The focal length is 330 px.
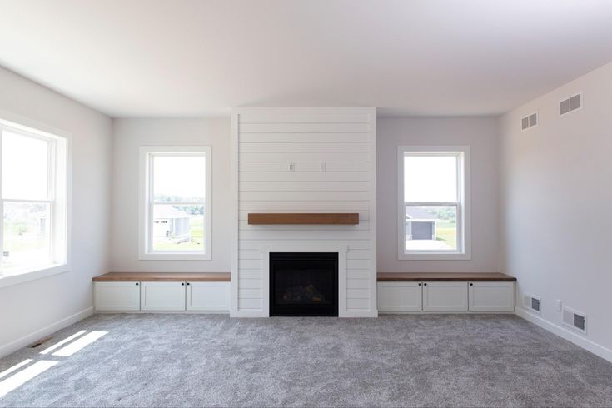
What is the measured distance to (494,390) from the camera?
2.47m

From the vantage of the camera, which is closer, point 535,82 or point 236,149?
point 535,82

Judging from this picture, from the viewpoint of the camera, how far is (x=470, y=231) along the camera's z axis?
15.4 feet

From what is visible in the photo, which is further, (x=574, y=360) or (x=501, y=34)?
(x=574, y=360)

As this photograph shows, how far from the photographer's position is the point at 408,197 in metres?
4.80

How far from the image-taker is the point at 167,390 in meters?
2.48

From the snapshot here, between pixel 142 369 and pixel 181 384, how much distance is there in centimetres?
48

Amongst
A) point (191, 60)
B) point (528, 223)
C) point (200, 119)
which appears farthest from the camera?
point (200, 119)

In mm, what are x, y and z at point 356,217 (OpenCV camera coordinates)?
(620, 168, 4043)

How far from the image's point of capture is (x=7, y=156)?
3.23 meters

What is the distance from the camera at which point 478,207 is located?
4703mm

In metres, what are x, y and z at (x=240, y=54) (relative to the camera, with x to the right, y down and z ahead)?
(-0.55, -1.25, 2.76)

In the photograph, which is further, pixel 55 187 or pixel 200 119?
pixel 200 119

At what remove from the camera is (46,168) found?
3.75 meters

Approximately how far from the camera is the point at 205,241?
4.76 meters

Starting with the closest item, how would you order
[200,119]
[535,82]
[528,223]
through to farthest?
1. [535,82]
2. [528,223]
3. [200,119]

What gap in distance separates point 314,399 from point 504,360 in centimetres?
183

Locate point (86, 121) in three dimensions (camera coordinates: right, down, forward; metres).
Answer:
(-2.78, -1.04, 4.20)

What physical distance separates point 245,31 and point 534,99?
3513 millimetres

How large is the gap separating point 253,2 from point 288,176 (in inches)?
93.8

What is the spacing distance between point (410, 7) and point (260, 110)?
2469 millimetres

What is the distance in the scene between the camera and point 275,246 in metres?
4.23

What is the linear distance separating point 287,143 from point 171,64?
5.52 ft
